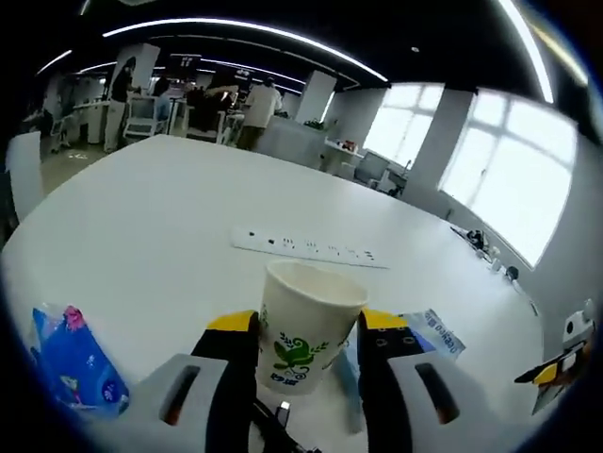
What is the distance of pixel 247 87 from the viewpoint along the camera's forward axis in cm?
247.9

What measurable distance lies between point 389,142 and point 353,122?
5.665 feet

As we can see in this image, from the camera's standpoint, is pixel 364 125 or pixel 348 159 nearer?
pixel 348 159

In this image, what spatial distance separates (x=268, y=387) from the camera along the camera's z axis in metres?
0.09

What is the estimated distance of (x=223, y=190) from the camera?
0.40 m

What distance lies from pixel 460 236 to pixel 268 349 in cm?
136.2

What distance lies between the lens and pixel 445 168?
218.4 centimetres

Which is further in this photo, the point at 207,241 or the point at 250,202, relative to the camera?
the point at 250,202

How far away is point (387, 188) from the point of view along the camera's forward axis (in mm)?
2850

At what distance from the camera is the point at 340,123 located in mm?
5249

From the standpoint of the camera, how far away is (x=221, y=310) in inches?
6.89

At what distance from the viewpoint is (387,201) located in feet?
2.90

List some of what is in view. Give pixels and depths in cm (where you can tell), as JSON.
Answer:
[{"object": "white paper cup", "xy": [303, 326], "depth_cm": 8.5}, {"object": "table", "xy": [170, 217], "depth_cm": 25.6}, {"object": "bright blue packet", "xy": [75, 363]}, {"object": "power strip", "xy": [311, 249], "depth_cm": 32.9}]

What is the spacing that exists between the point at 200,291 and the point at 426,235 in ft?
2.46

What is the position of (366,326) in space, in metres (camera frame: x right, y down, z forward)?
(0.030, 0.051, 0.088)

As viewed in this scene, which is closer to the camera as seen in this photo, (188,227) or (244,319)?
(244,319)

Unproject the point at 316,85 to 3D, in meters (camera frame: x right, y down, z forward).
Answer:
(0.224, -3.866, 4.592)

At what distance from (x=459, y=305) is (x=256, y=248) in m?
0.45
